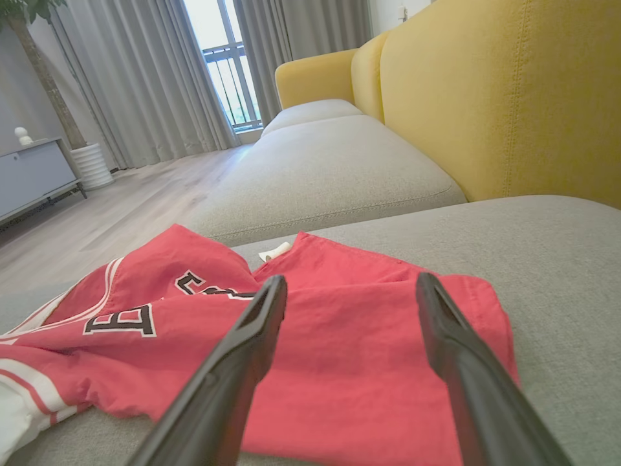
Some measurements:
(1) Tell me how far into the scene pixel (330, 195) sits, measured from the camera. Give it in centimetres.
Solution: Its depth is about 59.8 centimetres.
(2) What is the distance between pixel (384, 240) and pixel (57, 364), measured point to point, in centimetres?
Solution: 30.4 centimetres or so.
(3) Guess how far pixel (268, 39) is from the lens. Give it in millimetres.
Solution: Close to 3222 millimetres.
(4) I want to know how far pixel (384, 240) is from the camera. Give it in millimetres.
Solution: It's roughly 348 millimetres from the lens.
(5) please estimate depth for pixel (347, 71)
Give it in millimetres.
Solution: 2469 millimetres from the camera.
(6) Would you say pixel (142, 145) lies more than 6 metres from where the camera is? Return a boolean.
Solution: false
